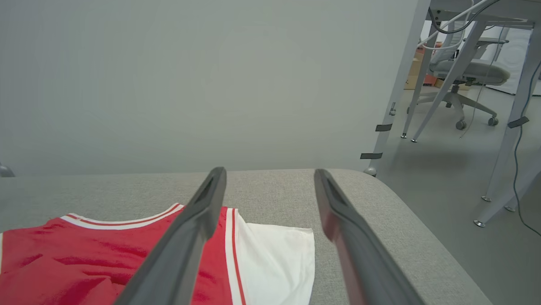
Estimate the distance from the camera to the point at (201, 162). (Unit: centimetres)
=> 66.3
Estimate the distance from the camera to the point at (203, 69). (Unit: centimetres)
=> 53.3
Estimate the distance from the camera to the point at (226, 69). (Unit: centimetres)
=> 53.7
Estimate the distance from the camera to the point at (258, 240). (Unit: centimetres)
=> 29.0
